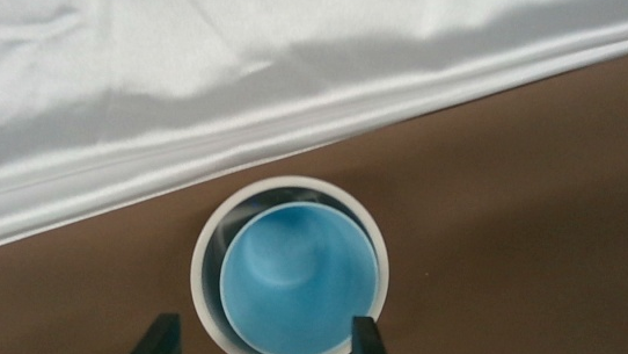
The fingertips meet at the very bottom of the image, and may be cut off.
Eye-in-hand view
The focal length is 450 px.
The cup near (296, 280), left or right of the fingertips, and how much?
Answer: Right: 1.2 cm
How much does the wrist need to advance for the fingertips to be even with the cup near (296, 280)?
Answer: 10.2 cm
